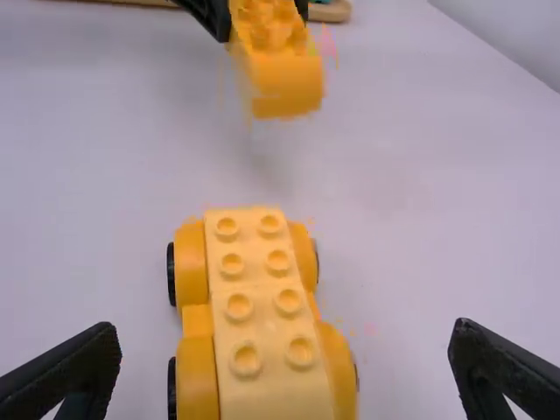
**Question:** Compute the distance between the fingertips and the car @ 254,307. Measure in centimetres. Digits only.
**Answer:** 1.7

